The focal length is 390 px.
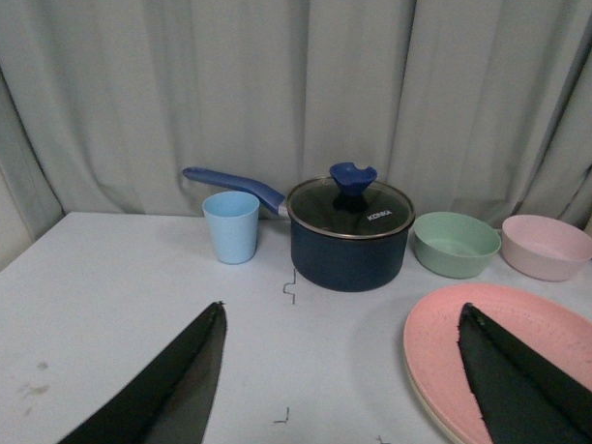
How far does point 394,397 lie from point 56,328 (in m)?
0.383

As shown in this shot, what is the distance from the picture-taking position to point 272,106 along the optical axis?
53.1cm

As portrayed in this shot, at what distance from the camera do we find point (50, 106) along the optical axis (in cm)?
53.7

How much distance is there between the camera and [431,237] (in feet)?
1.983

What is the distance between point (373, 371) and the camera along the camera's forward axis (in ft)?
1.283

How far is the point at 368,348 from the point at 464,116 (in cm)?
33.5

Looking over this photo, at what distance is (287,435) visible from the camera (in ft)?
1.094

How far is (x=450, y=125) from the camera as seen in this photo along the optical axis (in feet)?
1.734

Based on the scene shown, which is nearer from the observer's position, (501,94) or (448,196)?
(501,94)

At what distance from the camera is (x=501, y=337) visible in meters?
0.085

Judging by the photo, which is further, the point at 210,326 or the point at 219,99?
the point at 219,99

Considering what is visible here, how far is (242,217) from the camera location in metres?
0.500

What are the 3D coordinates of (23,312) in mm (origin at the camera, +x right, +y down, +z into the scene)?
(-331, 111, 467)

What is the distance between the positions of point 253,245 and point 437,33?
0.359 m

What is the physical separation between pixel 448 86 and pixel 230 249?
35.9cm

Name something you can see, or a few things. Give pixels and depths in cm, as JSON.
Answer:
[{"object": "pink plate", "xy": [434, 344], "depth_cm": 41.0}]

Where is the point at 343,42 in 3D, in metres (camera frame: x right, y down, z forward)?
(0.059, -0.222, 0.474)
